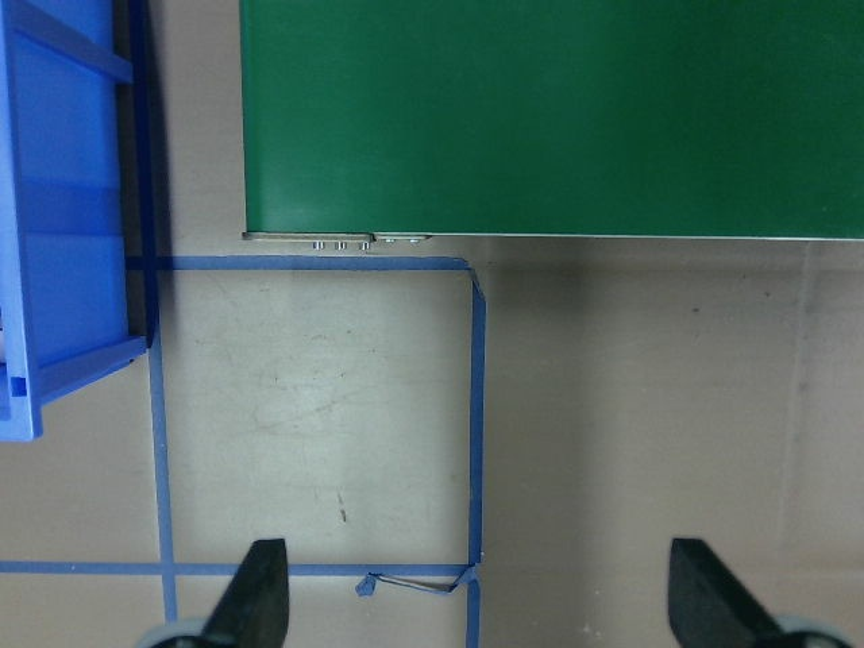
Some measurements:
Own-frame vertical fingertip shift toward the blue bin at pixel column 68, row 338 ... up
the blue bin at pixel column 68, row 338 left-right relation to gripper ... left
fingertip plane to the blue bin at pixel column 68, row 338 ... 21.8 centimetres
